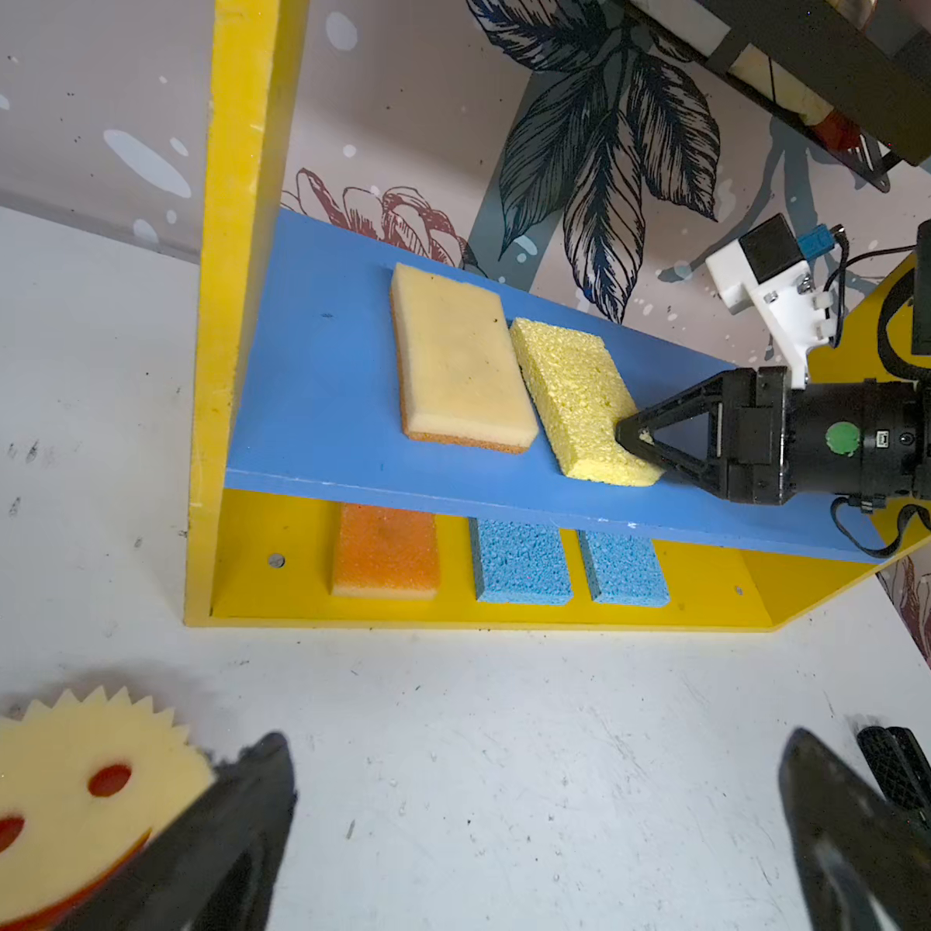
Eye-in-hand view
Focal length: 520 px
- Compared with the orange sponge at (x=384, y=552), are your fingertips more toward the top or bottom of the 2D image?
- bottom
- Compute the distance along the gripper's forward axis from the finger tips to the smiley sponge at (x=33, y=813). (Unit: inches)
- about 2.6 in
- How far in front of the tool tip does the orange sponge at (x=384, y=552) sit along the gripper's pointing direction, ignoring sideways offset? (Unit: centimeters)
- about 22.7 cm
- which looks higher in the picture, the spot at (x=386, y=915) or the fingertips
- the fingertips
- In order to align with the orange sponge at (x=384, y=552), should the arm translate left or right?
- left
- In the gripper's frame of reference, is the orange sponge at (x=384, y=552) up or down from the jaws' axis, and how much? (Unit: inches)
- 4.9 in down
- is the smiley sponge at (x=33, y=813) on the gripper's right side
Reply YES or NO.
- NO
